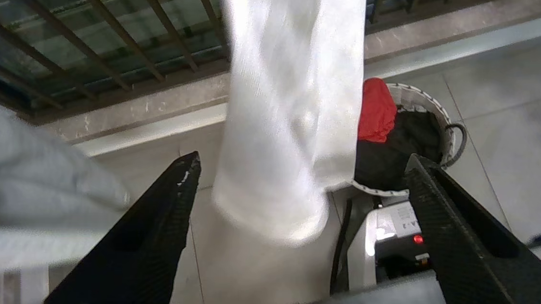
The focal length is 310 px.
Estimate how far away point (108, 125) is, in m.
1.15
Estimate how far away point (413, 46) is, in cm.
106.3
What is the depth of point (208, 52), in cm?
106.8
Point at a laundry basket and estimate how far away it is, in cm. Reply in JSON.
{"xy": [420, 99], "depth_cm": 95.5}
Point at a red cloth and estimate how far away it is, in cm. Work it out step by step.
Pixel: (376, 110)
Edges: (374, 142), (382, 80)
Apparent size = √((382 − 374)² + (142 − 80)²) = 63 px
Actual size ≈ 18.8 cm
Distance = focal length × actual size ÷ apparent size = 310 × 18.8 ÷ 63 = 92.5 cm
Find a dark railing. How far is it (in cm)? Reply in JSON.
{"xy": [113, 42], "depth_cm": 94.2}
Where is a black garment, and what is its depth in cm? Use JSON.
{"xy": [400, 147], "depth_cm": 93.7}
